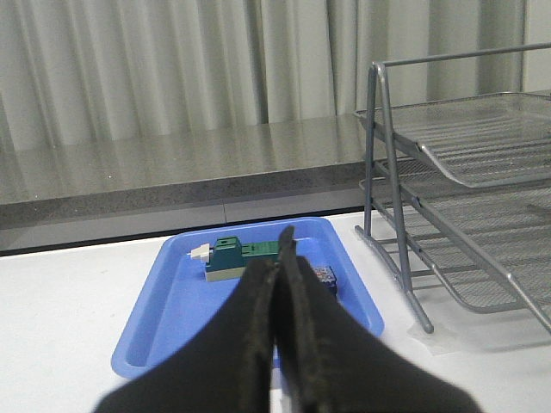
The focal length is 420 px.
Question: Would turning the camera to the left make the blue tray at [176, 303] drift toward the edge of the frame?
Answer: no

Question: If the blue tray at [176, 303] were pushed to the right in the image, would it end up nearer the photo's centre?
Answer: yes

